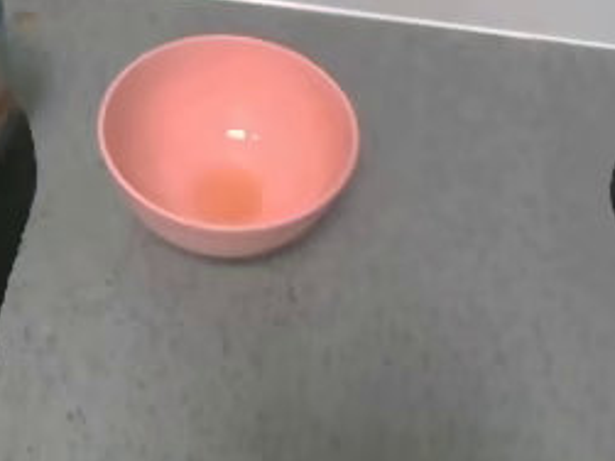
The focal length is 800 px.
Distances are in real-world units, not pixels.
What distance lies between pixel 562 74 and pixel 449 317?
0.247 m

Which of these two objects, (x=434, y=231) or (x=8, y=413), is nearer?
(x=8, y=413)

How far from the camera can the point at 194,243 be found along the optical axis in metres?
0.437

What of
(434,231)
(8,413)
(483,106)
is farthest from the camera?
(483,106)

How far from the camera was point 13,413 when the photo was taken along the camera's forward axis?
16.17 inches

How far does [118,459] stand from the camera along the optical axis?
1.330ft

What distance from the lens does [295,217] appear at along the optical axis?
421mm

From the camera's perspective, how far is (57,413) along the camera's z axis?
414 millimetres

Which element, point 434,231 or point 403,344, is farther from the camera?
point 434,231

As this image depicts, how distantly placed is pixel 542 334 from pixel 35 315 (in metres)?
0.295

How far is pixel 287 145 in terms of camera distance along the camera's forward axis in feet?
1.650

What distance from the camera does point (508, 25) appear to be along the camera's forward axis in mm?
636

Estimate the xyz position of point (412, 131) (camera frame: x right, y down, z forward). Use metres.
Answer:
(0.073, -0.071, 0.564)

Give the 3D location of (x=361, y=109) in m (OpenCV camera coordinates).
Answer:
(0.038, -0.087, 0.570)

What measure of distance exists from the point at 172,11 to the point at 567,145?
1.020ft

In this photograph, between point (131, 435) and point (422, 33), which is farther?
point (422, 33)

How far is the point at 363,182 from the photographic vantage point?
20.91 inches

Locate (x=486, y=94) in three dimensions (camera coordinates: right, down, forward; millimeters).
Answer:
(132, -102, 595)

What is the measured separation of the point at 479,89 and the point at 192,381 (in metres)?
0.313

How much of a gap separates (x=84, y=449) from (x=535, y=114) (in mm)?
389

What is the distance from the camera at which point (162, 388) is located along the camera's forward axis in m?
0.430

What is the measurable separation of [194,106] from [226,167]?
0.145 feet

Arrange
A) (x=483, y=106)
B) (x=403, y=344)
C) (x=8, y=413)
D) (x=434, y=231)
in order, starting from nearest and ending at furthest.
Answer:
(x=8, y=413)
(x=403, y=344)
(x=434, y=231)
(x=483, y=106)
